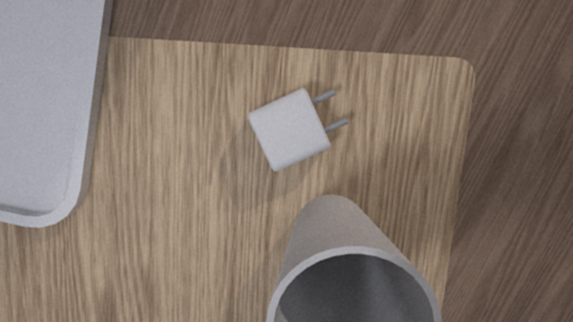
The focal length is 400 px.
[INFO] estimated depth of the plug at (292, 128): 23.4 cm
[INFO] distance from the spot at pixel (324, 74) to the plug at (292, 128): 4.4 cm
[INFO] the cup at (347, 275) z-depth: 24.9 cm
